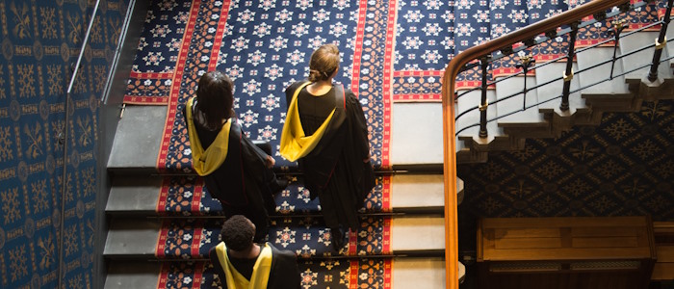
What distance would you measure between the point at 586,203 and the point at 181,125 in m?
3.96

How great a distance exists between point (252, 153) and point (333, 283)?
1304 millimetres

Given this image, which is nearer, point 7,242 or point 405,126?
point 7,242

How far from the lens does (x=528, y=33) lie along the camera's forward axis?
6.28 meters

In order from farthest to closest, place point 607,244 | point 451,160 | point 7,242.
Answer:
point 607,244 → point 451,160 → point 7,242

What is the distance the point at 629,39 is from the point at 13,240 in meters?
4.86

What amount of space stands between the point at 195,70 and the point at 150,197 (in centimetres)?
133

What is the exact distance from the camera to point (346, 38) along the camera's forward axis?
313 inches

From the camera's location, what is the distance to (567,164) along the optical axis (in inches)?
308

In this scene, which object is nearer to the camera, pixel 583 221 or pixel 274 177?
pixel 274 177

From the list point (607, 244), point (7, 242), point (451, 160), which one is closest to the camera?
point (7, 242)

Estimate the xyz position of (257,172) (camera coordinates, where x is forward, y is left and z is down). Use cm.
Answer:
(632, 59, 21)

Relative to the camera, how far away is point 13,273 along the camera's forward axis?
18.5ft

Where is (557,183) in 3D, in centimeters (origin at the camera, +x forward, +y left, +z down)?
(807, -210, 37)

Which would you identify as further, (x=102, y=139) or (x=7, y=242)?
(x=102, y=139)

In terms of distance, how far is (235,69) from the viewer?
7785 millimetres

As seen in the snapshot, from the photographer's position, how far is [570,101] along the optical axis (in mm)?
6809

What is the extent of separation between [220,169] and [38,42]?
156cm

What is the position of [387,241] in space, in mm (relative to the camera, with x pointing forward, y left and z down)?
(6840, -406, 778)

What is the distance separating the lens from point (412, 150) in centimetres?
707

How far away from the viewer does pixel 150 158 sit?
7.24 m

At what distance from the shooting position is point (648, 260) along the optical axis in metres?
8.30

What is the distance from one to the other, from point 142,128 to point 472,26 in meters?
3.11
